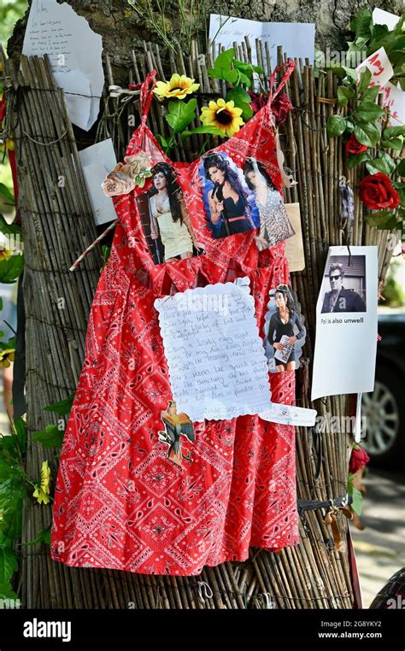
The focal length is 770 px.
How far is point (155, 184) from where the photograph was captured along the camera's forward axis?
193 centimetres

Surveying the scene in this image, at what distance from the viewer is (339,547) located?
232 cm

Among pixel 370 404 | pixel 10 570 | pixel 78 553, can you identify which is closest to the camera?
pixel 78 553

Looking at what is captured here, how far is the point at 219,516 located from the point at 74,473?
1.25 ft

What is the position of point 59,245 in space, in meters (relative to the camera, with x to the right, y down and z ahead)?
(-0.40, -0.22, 2.14)

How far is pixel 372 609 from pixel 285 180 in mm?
1191

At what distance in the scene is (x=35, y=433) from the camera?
2.15 meters

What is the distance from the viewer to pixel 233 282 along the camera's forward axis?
1.98m

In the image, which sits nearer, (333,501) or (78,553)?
(78,553)

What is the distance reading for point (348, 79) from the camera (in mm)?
2111

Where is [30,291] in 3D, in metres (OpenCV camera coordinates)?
(-0.50, -0.10, 2.25)

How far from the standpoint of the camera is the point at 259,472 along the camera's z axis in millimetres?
2033

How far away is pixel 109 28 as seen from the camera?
209cm

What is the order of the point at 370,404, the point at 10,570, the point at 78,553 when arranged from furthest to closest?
the point at 370,404, the point at 10,570, the point at 78,553

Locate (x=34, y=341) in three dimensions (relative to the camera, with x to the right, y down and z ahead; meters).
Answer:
(-0.48, 0.05, 2.23)

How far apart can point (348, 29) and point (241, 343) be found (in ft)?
3.22

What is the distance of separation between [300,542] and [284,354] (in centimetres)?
59

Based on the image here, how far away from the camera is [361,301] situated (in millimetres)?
2197

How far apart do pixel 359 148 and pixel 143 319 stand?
2.54ft

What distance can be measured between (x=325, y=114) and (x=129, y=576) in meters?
1.39

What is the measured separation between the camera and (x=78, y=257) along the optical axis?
2.13 metres

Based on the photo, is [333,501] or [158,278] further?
[333,501]

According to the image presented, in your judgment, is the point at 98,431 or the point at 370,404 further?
the point at 370,404
